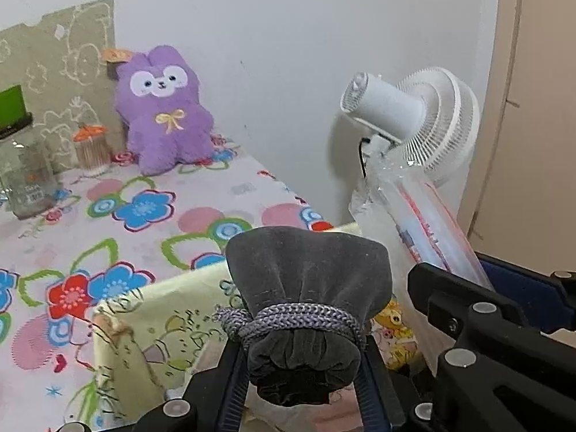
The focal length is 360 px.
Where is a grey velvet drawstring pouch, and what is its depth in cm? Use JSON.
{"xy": [309, 289], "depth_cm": 10.3}
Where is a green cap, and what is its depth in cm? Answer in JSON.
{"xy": [14, 106], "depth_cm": 32.7}
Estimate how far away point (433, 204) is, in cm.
14.0
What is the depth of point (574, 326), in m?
0.088
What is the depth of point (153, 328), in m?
0.180
